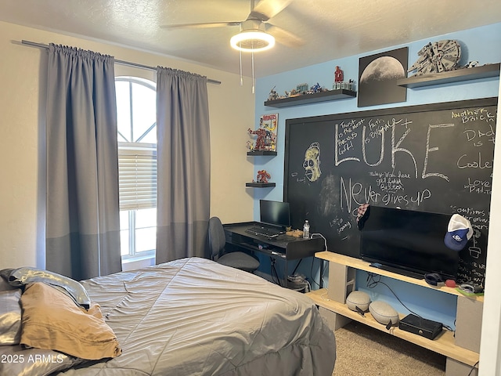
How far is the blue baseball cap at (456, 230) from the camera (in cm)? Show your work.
Opposite edges: (465, 217), (451, 249)
True size: about 25.2 cm
Apparent size = sqrt((465 - 451)^2 + (249 - 217)^2) = 35 px
Focal length: about 340 px
Distance from the camera = focal length * true size / apparent size = 340 * 25.2 / 35 = 244.8 cm
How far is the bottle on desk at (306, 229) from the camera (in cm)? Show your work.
Opposite edges: (306, 219), (306, 238)
True size: about 20.5 cm
Apparent size = 238 - 219 = 19 px
Distance from the camera = focal length * true size / apparent size = 340 * 20.5 / 19 = 366.8 cm
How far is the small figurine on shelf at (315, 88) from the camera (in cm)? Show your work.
Opposite edges: (306, 92), (323, 88)
True size: about 17.9 cm
Apparent size = sqrt((323 - 306)^2 + (92 - 88)^2) = 17 px
Distance from the camera = focal length * true size / apparent size = 340 * 17.9 / 17 = 358.0 cm
